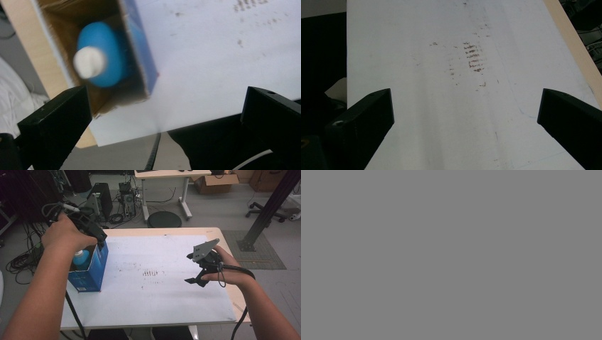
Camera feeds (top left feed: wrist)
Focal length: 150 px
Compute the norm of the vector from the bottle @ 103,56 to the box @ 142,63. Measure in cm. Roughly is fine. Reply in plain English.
About 5 cm apart.
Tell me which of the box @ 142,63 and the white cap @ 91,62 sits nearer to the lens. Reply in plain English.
The white cap is nearer.
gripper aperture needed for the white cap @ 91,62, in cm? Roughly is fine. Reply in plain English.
It measures about 3 cm.
